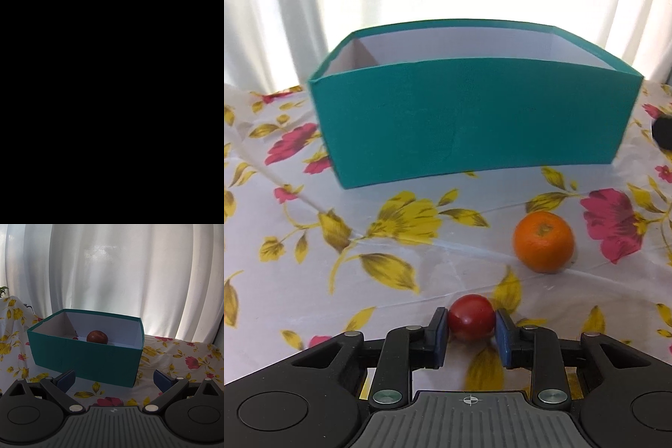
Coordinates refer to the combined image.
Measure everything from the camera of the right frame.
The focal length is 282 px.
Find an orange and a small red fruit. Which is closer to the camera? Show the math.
Orange: at (544, 242), depth ≈ 17.0 cm
Small red fruit: at (471, 317), depth ≈ 13.7 cm
Comparison: 13.7 < 17.0
Closer to the camera: small red fruit
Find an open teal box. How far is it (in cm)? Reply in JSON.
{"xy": [473, 120], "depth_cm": 20.3}
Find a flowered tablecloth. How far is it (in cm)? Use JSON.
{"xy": [282, 240], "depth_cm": 19.9}
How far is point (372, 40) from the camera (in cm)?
27.6
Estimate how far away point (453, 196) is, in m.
0.231
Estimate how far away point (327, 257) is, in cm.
19.3
